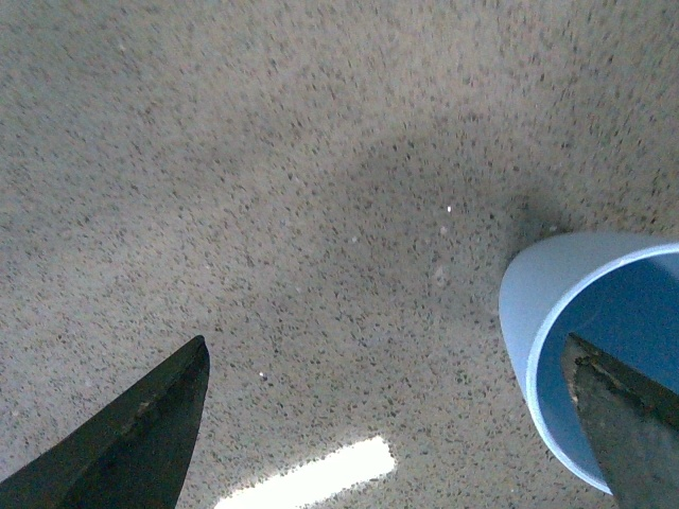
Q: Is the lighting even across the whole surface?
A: No, there is a bright white patch near the bottom and the corners look darker.
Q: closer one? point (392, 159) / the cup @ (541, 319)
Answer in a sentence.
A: In the comparison between point (392, 159) and the cup @ (541, 319), the closer to the camera is the cup @ (541, 319).
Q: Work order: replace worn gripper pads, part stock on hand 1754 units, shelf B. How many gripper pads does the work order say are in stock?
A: The work order lists 1754 units on hand.
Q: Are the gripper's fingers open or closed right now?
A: Open, with a wide gap
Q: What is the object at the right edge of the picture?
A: It looks like a light blue cup, partly cut off by the edge of the frame.
